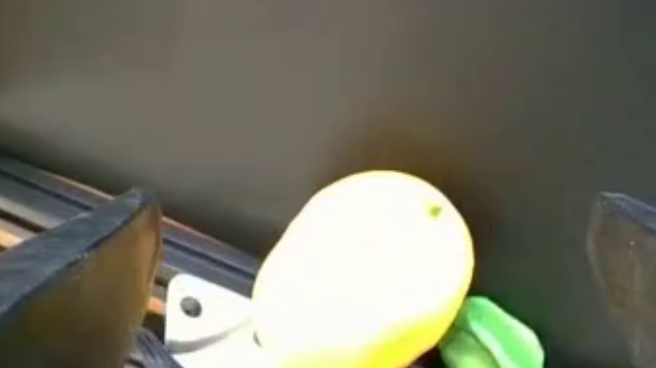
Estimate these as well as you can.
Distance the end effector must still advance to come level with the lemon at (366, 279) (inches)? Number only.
2
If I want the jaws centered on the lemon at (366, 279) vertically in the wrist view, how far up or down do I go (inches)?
down 2
